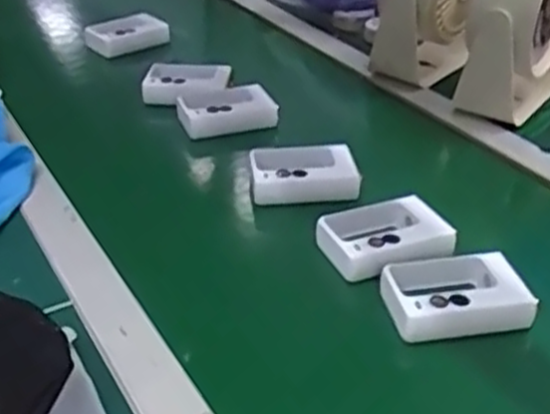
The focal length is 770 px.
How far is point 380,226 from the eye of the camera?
0.64 m

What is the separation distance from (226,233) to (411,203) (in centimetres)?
56.2

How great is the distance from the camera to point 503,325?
21.45 inches

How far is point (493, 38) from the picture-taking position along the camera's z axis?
762 mm

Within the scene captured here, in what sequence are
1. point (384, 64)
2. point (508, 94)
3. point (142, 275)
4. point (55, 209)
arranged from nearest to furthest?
point (55, 209) → point (508, 94) → point (384, 64) → point (142, 275)

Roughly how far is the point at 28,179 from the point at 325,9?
50.0cm

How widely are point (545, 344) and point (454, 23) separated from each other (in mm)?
380

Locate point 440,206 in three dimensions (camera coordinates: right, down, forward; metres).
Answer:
(0.183, -0.001, 0.858)

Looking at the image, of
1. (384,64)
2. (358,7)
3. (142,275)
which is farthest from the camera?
(142,275)

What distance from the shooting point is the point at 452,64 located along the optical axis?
90.3cm

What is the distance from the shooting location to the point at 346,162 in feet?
2.33

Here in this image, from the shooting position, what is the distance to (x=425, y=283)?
1.899ft

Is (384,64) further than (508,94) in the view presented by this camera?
Yes

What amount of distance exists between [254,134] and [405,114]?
0.666 ft

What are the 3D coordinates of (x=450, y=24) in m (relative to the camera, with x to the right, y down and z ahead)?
(0.194, -0.201, 0.856)

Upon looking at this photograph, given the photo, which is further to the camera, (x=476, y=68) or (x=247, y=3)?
(x=247, y=3)

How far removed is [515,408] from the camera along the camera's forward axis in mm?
578

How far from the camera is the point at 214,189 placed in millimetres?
1116

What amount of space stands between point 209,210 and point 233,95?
0.36 metres

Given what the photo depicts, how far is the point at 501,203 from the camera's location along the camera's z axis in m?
0.84

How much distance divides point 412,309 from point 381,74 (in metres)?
0.43

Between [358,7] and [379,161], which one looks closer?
[379,161]

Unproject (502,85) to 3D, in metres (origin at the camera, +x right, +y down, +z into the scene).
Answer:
(0.227, -0.121, 0.777)
